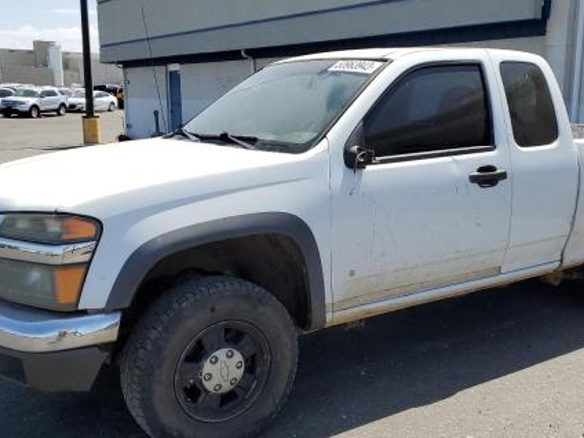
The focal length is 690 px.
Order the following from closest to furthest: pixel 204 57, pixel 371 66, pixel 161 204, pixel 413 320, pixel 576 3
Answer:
pixel 161 204
pixel 371 66
pixel 413 320
pixel 576 3
pixel 204 57

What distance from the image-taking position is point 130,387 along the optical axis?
3.14m

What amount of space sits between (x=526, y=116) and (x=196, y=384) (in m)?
2.65

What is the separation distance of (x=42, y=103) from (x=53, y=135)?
15.2 meters

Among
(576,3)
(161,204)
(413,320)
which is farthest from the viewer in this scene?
(576,3)

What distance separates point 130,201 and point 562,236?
9.55ft

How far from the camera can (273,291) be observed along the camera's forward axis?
3738 millimetres

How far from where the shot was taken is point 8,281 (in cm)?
312

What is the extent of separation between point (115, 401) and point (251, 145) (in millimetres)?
1634

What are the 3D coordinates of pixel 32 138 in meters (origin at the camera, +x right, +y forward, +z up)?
(-9.20, 25.41, 2.85)

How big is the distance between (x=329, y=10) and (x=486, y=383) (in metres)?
12.7

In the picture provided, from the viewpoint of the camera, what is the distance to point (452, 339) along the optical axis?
477 centimetres

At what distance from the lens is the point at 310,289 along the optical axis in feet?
11.5

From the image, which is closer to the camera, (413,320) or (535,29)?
(413,320)

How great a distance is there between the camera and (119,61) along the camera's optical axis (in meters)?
25.9

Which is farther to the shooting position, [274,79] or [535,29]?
[535,29]

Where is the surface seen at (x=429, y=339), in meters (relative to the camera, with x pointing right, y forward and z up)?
(0.96, 4.78, -0.85)

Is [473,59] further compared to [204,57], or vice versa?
[204,57]

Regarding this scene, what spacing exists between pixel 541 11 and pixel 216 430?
31.6 ft

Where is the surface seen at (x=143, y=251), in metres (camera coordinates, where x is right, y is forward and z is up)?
(-0.63, 3.02, -0.14)

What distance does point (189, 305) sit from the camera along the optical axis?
316cm

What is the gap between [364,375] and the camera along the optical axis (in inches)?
166

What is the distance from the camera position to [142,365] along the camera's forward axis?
3.10 meters
